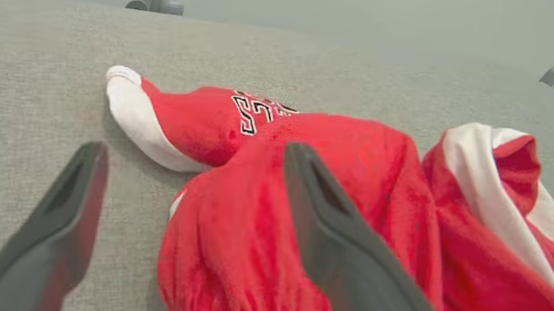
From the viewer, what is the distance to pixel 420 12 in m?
0.931

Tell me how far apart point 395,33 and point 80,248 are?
938mm

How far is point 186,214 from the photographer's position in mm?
178

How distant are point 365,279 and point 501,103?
1.518 feet

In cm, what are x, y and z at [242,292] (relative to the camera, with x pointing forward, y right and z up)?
(16.2, -1.2, -4.9)

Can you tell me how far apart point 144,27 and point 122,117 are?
0.139 meters

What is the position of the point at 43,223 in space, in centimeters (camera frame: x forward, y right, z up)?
(7.6, -4.3, -1.3)

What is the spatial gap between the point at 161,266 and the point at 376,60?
351mm

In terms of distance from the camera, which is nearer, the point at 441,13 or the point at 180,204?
the point at 180,204

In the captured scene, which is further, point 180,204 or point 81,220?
point 180,204

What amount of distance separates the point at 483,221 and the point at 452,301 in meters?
0.037

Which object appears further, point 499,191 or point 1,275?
point 499,191

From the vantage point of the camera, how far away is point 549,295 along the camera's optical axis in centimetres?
19.3

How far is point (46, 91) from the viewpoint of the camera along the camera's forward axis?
0.795 ft

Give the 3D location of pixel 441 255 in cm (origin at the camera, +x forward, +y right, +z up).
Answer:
(21.0, 6.9, -4.3)

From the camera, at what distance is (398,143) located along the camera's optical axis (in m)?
0.235

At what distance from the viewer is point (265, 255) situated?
172 millimetres

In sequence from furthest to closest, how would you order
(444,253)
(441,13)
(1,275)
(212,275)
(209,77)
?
(441,13)
(209,77)
(444,253)
(212,275)
(1,275)

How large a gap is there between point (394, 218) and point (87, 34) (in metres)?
0.236

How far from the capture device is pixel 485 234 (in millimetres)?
207

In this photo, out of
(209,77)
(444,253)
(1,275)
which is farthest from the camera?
(209,77)

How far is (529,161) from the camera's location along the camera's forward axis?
0.239m

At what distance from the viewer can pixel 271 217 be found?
0.585 ft
